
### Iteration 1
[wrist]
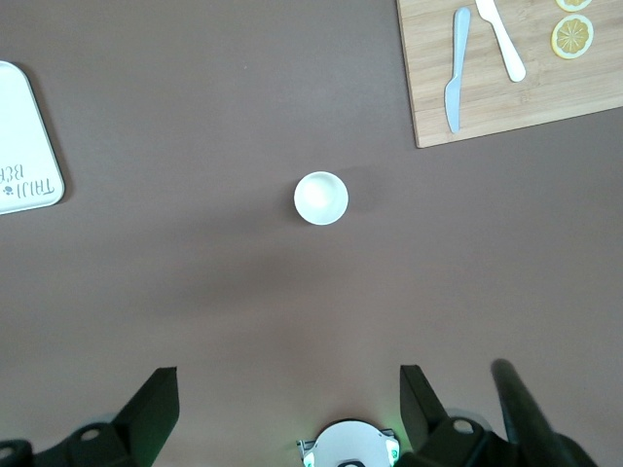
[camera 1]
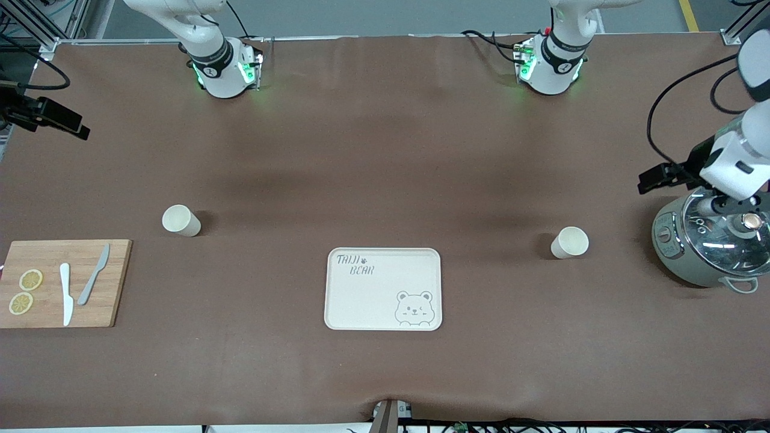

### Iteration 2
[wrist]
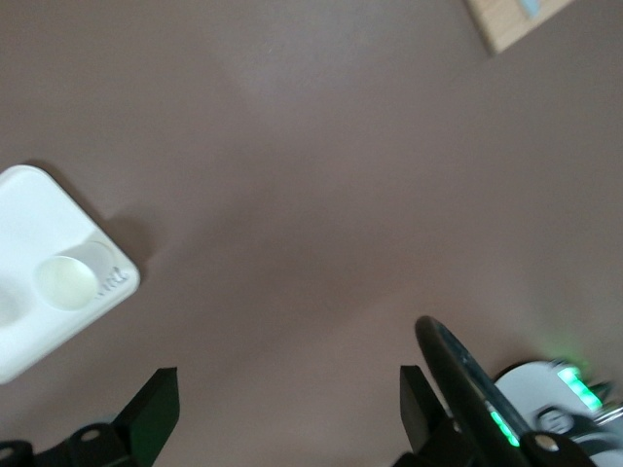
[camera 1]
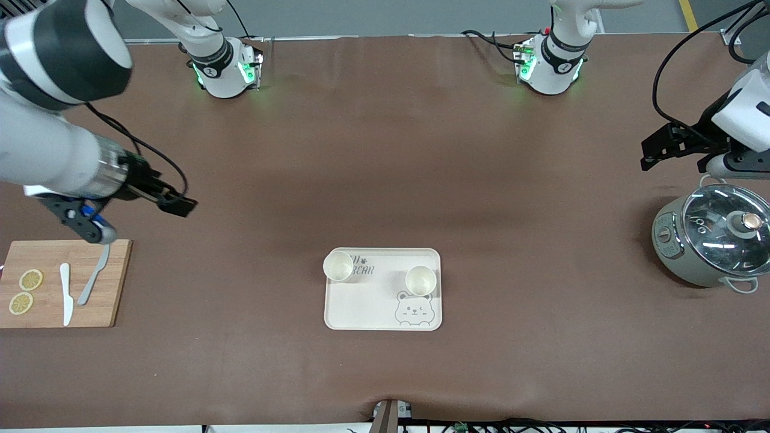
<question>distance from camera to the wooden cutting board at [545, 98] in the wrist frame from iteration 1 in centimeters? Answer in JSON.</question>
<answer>{"estimate_cm": 57.9}</answer>
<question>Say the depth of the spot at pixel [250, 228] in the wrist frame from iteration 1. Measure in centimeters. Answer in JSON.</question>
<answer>{"estimate_cm": 63.2}</answer>
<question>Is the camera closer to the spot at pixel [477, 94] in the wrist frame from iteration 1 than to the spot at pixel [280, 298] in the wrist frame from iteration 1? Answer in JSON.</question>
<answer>{"estimate": true}</answer>
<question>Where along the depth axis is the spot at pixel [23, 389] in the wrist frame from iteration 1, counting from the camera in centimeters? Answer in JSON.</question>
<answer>{"estimate_cm": 70.4}</answer>
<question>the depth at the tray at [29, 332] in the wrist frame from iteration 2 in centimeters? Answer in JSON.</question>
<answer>{"estimate_cm": 55.6}</answer>
